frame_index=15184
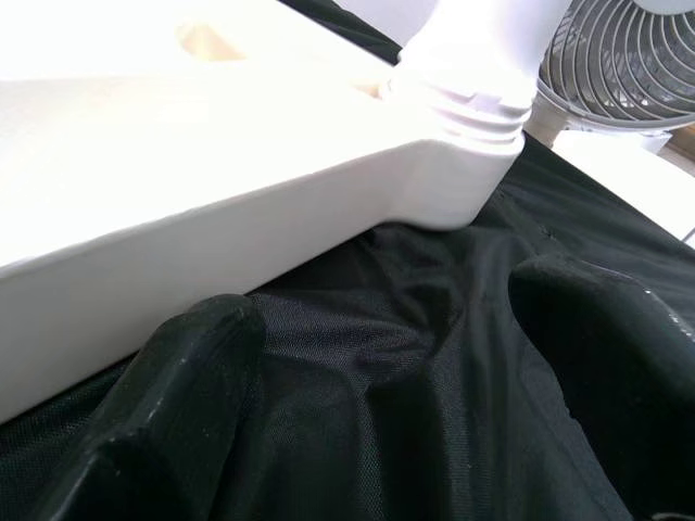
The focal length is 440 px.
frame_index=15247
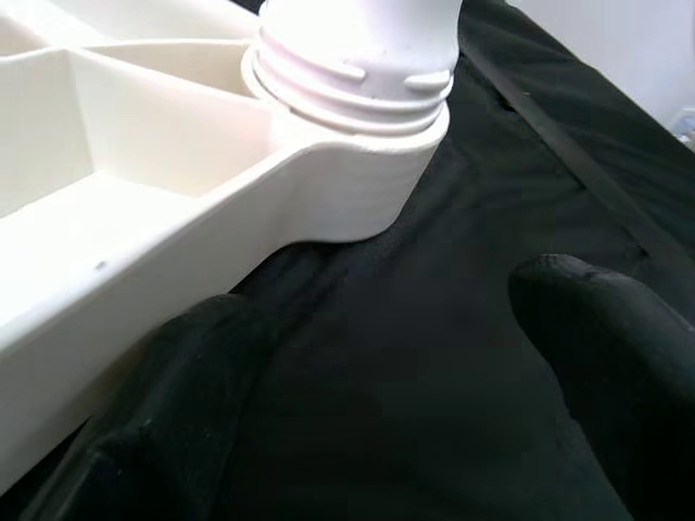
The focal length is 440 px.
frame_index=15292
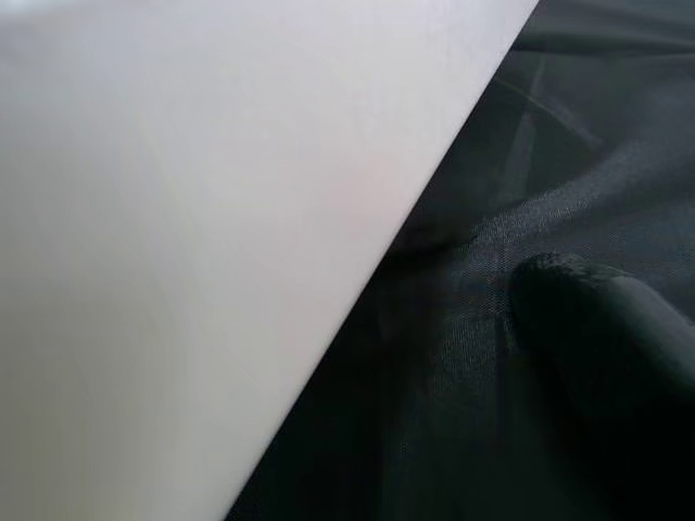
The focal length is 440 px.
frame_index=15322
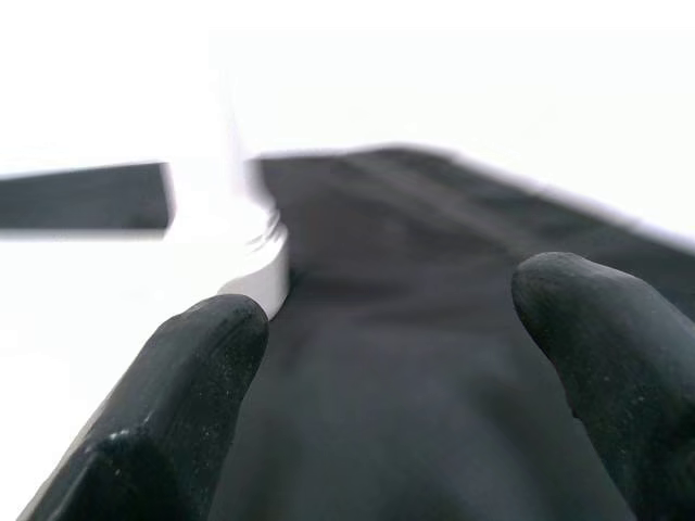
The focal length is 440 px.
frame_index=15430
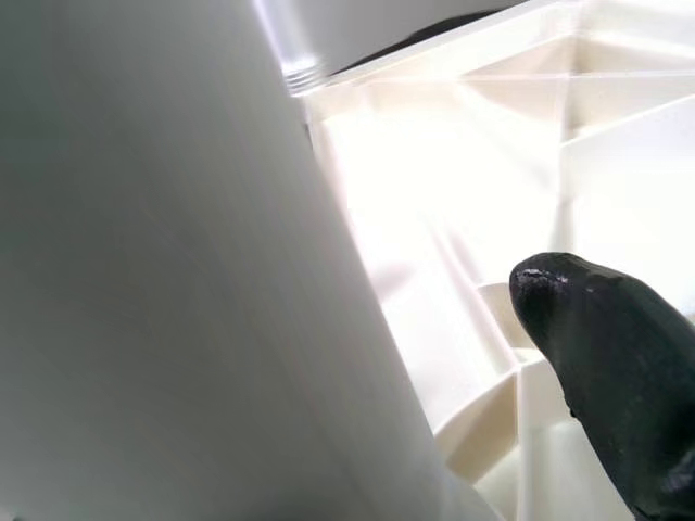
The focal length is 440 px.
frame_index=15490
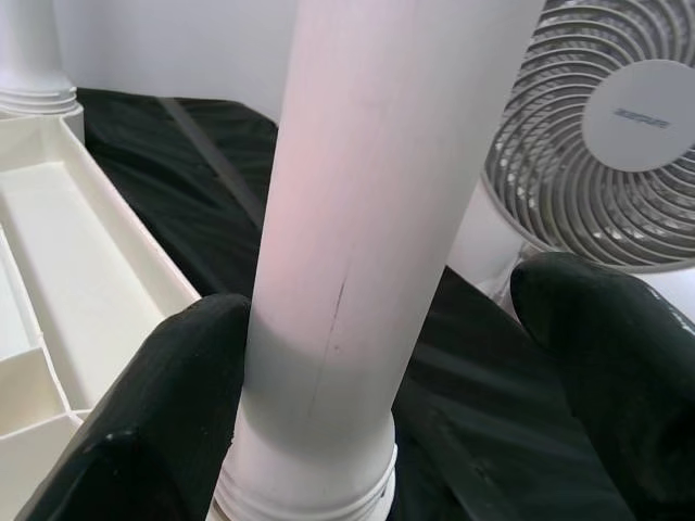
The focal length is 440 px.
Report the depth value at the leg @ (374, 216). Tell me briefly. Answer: The leg @ (374, 216) sits 2.8 inches from the camera.
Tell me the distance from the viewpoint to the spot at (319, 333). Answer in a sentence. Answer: The image puts the spot at (319, 333) at a depth of 3.2 inches.
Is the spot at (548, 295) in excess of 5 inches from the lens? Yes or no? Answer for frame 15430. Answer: No
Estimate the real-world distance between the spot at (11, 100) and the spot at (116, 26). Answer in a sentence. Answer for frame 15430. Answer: The distance from the spot at (11, 100) to the spot at (116, 26) is 1.2 inches.
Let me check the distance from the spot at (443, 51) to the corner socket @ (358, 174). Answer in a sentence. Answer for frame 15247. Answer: Measured point to point, the spot at (443, 51) and the corner socket @ (358, 174) are 1.4 inches apart.
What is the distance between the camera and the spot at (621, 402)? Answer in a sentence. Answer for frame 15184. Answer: The image puts the spot at (621, 402) at a depth of 2.6 inches.
